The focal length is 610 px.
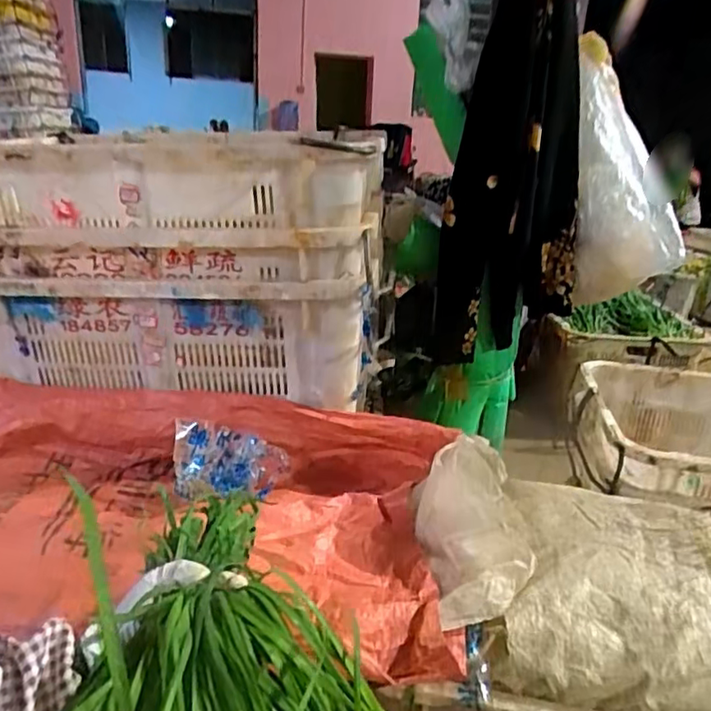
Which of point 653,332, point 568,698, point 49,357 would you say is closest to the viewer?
point 568,698

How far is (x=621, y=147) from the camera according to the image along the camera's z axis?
1.142 metres

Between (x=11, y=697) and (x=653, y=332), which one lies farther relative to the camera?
(x=653, y=332)

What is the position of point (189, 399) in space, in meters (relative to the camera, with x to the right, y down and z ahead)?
(-0.264, 0.070, 0.964)

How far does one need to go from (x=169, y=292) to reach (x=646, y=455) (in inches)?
34.45

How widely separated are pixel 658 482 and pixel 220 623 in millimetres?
941

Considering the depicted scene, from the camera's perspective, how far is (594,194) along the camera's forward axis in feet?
3.702

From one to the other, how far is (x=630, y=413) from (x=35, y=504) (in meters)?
1.402

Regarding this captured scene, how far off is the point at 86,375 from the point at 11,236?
9.20 inches

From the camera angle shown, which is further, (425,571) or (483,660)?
(425,571)

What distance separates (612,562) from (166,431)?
66.8 centimetres

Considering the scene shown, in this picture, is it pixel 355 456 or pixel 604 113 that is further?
pixel 604 113

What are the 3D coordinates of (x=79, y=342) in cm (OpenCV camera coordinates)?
(-42.9, -2.0, 94.4)

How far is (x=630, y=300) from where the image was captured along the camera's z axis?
2.425 metres

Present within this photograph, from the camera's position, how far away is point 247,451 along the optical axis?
33.37 inches

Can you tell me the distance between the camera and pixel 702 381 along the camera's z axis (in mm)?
1546

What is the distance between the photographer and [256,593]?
0.467 m

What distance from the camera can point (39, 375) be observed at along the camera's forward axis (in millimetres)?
976

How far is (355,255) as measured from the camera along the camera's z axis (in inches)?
35.51

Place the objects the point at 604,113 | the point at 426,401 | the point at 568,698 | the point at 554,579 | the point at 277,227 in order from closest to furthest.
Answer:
the point at 568,698, the point at 554,579, the point at 277,227, the point at 604,113, the point at 426,401

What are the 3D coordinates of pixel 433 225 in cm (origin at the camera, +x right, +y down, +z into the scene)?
(15.7, -26.1, 122.0)

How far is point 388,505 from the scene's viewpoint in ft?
2.953

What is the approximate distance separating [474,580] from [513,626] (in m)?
0.065
